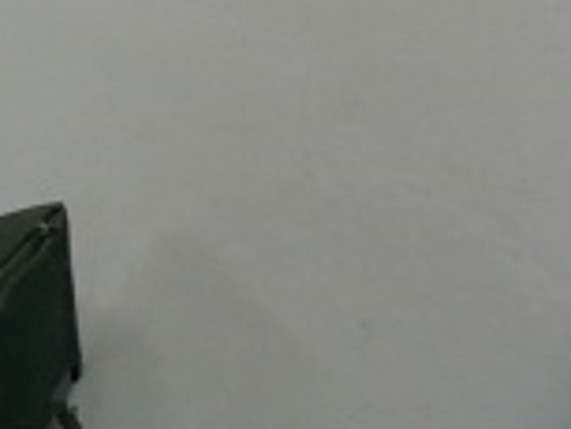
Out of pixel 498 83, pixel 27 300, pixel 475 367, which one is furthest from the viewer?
pixel 498 83

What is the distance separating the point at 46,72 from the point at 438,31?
0.061 metres

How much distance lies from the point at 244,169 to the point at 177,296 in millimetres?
21

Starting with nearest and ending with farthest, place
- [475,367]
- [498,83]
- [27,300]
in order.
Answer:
[27,300] → [475,367] → [498,83]

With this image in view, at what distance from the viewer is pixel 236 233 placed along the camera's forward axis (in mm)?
112

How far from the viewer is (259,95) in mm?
123

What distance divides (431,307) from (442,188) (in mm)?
18

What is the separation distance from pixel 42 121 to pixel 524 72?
7.3cm

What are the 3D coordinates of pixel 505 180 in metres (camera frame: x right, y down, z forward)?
(0.032, -0.005, 0.115)

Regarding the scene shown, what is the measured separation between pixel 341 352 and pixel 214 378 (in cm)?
1.6

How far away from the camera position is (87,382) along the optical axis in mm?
104

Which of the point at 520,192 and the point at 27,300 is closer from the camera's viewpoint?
the point at 27,300

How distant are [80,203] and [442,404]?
0.057 meters

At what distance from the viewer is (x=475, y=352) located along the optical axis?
0.339ft

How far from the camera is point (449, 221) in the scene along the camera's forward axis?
11.2 centimetres

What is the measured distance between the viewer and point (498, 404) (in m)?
0.100

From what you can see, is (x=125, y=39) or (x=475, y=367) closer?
(x=475, y=367)

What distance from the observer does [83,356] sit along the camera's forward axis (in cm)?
10.5

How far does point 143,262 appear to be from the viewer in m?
0.111

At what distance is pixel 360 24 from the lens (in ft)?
0.423

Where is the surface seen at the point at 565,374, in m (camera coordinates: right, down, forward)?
(0.036, 0.020, 0.102)

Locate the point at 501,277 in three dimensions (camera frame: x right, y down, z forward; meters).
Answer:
(0.029, 0.008, 0.108)

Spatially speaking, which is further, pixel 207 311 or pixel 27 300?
pixel 207 311
